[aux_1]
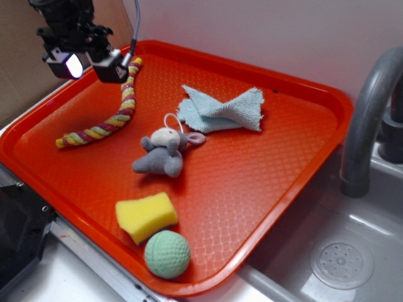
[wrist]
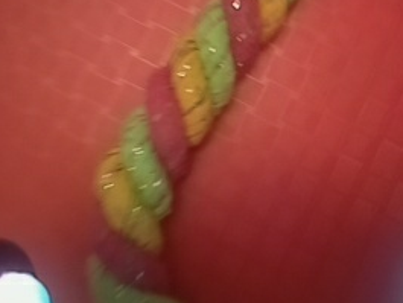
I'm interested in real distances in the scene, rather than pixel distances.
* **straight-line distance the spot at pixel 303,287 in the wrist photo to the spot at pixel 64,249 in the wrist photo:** 6.0 centimetres
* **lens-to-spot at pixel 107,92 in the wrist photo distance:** 12.8 centimetres
